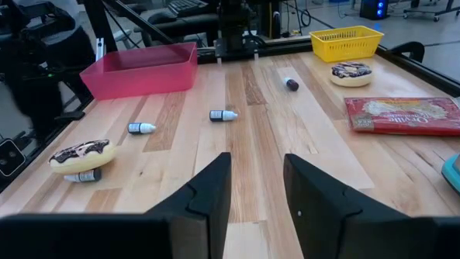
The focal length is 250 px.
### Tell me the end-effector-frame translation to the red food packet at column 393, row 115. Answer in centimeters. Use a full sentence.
In the end effector's own frame, reaching the red food packet at column 393, row 115 takes a move of 23.2 cm to the right, 7.3 cm down and 26.8 cm forward.

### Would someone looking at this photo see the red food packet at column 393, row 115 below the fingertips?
No.

